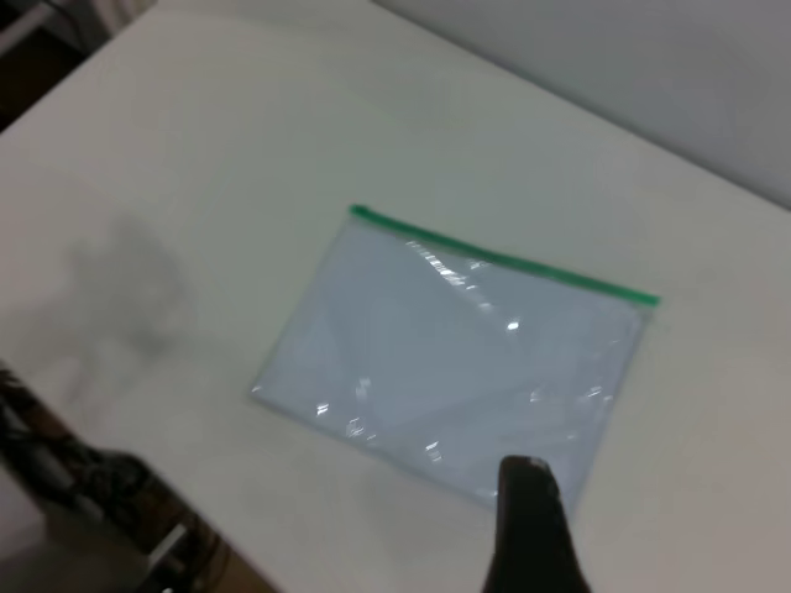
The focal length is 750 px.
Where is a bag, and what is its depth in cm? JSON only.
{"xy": [457, 352], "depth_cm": 70.3}
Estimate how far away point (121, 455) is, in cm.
71.7
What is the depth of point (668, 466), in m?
0.626
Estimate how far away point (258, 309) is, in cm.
76.2
